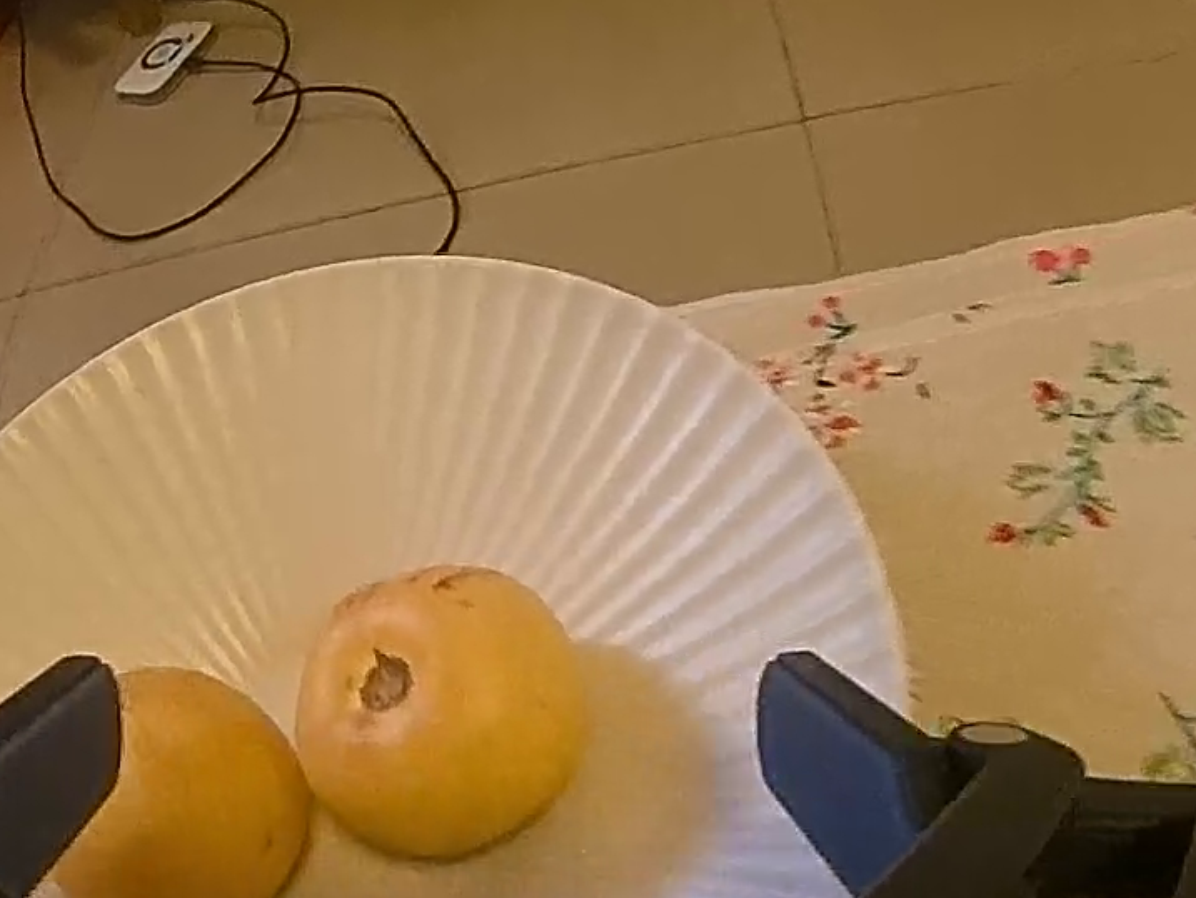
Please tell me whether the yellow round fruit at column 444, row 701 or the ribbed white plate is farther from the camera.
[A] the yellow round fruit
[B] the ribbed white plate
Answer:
B
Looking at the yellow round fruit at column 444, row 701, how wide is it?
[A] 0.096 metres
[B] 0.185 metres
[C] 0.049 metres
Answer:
C
